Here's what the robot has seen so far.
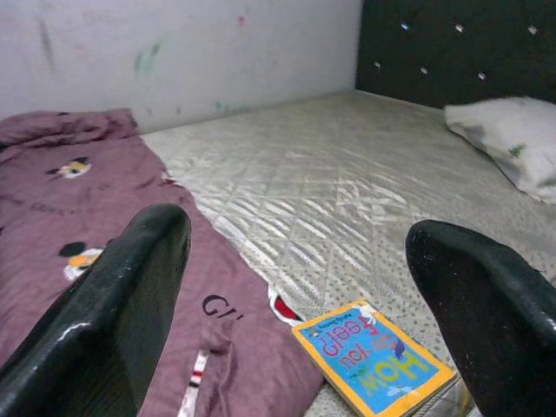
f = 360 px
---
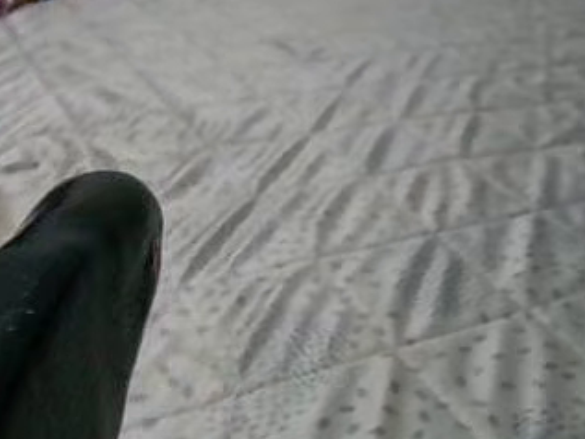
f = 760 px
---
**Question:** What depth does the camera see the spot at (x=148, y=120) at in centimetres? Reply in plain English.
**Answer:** In this image, the depth of the spot at (x=148, y=120) is roughly 71.5 cm.

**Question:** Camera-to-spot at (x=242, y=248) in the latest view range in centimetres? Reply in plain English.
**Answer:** Measured from the camera, the spot at (x=242, y=248) in the latest view is 52.4 cm away.

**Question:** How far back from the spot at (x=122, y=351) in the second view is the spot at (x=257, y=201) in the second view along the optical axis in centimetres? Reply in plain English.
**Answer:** The depth gap between the spot at (x=122, y=351) in the second view and the farther spot at (x=257, y=201) in the second view is 49.0 cm.

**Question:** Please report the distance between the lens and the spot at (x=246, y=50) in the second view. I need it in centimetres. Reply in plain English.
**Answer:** The distance between the lens and the spot at (x=246, y=50) in the second view is 90.4 cm.

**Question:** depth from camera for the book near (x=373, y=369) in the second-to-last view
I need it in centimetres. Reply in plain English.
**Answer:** The book near (x=373, y=369) in the second-to-last view sits 49.7 cm from the camera.

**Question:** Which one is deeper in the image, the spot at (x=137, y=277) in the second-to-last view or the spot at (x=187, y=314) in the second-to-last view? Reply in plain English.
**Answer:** Seen from the camera, of the spot at (x=187, y=314) in the second-to-last view and the spot at (x=137, y=277) in the second-to-last view the further one is the spot at (x=187, y=314) in the second-to-last view.

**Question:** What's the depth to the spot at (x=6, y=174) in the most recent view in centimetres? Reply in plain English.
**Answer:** Looking through the camera, the spot at (x=6, y=174) in the most recent view is about 61.9 cm away.

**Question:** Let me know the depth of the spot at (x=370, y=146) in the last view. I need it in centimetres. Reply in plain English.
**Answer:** By my estimate, the spot at (x=370, y=146) in the last view is 67.4 cm from the camera.

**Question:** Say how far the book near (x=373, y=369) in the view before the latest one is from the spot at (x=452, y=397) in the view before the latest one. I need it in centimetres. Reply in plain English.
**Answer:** Taking depth into account, the book near (x=373, y=369) in the view before the latest one and the spot at (x=452, y=397) in the view before the latest one are 11.4 cm apart.

